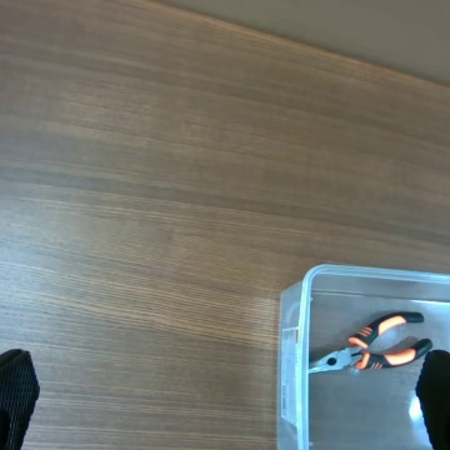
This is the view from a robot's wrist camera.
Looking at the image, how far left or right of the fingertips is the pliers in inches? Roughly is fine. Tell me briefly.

About 5 inches to the right, I think.

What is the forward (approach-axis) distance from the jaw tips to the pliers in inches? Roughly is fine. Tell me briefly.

Approximately 10 inches.

